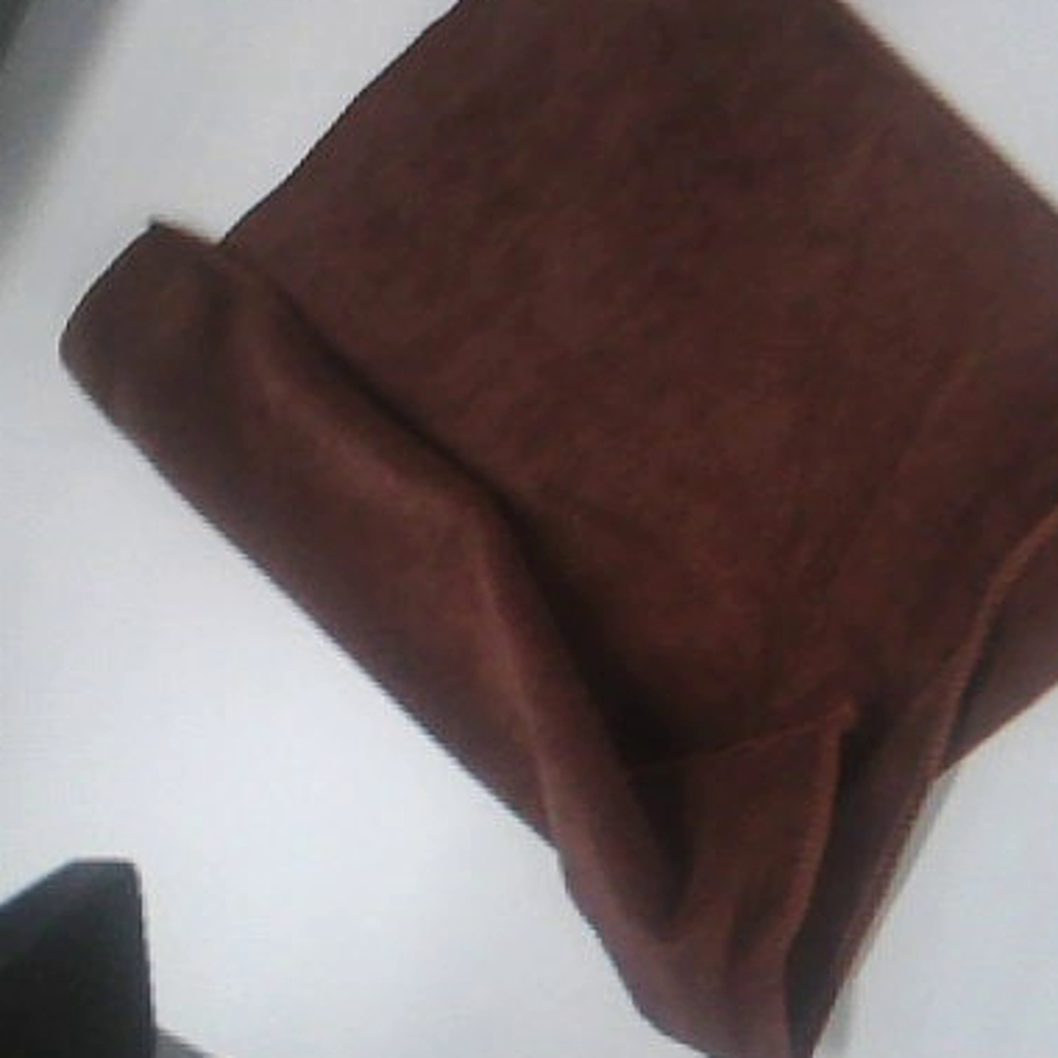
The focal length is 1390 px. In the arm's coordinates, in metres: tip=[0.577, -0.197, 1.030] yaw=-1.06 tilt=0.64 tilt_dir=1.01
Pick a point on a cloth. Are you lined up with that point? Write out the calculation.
Cloth: pixel (652, 382)
Where the gripper would land, going straight down: (961, 895)
Error right in the picture ≈ -0.077 m
Error up in the picture ≈ 0.141 m
Picture right, in the arm's axes = (cos(yaw), sin(yaw)) = (cos(-1.06), sin(-1.06)) = (0.489, -0.872)
Picture up, in the arm's axes = (-sin(yaw), cos(yaw)) = (0.872, 0.489)
Move = error right × picture right + error up × picture up = -0.077 × (0.489, -0.872) + 0.141 × (0.872, 0.489) = (0.085, 0.136) m
New position = tip + move = (0.577, -0.197) + (0.085, 0.136) = (0.662, -0.061) m
Distance to move = √(0.085² + 0.136²) = 0.160 m
Lined up (within 0.02 m)? 0.160 ≥ 0.02, so no
